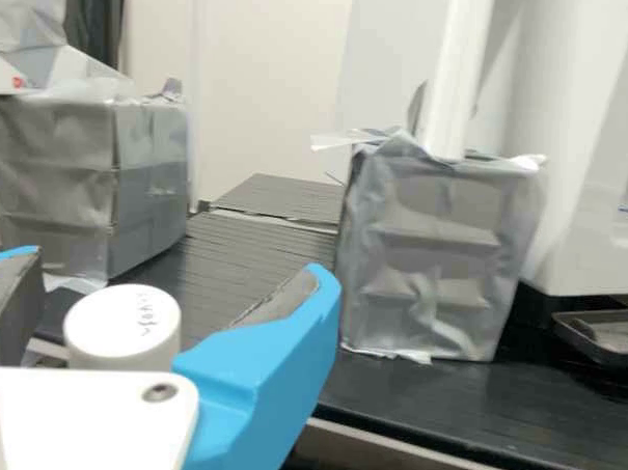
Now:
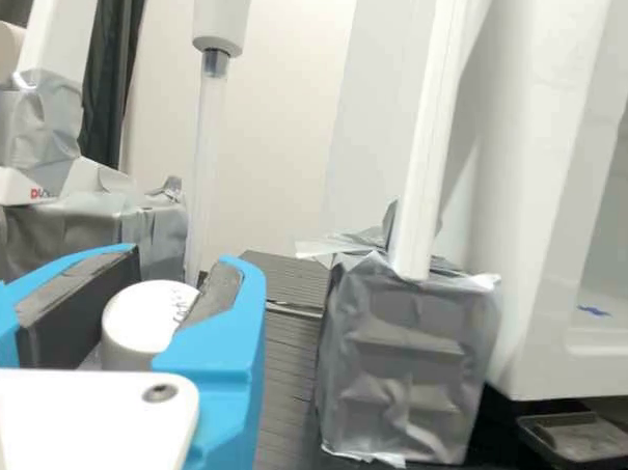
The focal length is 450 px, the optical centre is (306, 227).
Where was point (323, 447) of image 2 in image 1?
[343, 345]
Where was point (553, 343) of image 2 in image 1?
[599, 234]
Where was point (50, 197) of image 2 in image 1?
[35, 88]
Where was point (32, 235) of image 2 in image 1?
[20, 129]
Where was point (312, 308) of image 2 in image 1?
[328, 224]
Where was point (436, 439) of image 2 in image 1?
[464, 335]
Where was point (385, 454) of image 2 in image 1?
[409, 351]
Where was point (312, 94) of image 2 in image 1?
[322, 5]
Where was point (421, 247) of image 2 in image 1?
[457, 122]
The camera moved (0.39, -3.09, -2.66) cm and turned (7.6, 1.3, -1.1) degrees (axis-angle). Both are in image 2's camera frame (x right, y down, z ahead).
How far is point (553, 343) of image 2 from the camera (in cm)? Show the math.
In image 1: (599, 234)
Lens distortion: small
Corrected for the turn = (599, 234) rotated by (-7.6, -1.3, 1.1) degrees = (587, 299)
Parallax in y = 299 − 343 = -44 px
Pixels from centre = 299 − 227 = 72 px
Depth = (focal length × move down − pixels from centre × move ahead) / parallax = (450 × (-3.09) − 72 × (-2.66)) / (-44) = (-1390.5 − (-191.52)) / (-44) = -1198.98 / (-44) = 27.2 cm
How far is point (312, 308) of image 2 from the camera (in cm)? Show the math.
In image 1: (328, 224)
Lens distortion: small
Corrected for the turn = (328, 224) rotated by (-7.6, -1.3, 1.1) degrees = (317, 284)
Parallax in y = 284 − 308 = -24 px
Pixels from centre = 284 − 227 = 57 px
Depth = (focal length × move down − pixels from centre × move ahead) / parallax = (450 × (-3.09) − 57 × (-2.66)) / (-24) = (-1390.5 − (-151.62)) / (-24) = -1238.88 / (-24) = 51.6 cm
